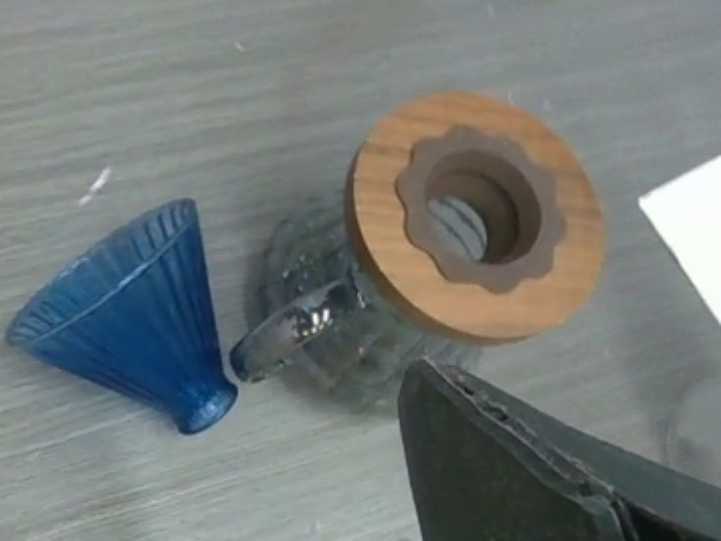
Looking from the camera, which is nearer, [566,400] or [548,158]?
[548,158]

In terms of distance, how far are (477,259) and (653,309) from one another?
170 mm

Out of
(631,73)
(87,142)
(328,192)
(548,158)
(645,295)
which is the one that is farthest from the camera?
(631,73)

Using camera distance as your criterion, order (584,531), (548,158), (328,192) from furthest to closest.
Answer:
(328,192) > (548,158) > (584,531)

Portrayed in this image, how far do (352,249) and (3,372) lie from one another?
0.162m

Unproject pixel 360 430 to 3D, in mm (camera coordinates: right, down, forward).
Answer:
(-2, 74, 409)

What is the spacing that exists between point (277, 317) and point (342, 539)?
115mm

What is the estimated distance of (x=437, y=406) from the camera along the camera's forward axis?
135 millimetres

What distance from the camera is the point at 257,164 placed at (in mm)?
438

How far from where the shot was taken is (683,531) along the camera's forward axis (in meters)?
0.079

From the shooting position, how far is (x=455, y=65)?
50.4 cm

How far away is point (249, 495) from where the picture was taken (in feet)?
1.246

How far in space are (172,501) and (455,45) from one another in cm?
29.7

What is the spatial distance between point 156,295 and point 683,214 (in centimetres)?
31.3

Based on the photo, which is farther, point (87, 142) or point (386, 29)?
point (386, 29)

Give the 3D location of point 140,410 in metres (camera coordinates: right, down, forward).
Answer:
(-0.097, 0.062, 0.374)

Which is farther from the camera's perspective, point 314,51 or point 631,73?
point 631,73

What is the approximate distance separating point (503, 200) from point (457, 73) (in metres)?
0.164

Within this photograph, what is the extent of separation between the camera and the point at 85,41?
1.401ft

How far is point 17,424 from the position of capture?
1.156 ft

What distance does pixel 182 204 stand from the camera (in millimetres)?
353

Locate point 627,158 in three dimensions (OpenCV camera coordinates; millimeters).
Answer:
(143, -62, 522)

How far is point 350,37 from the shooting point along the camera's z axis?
48.6cm
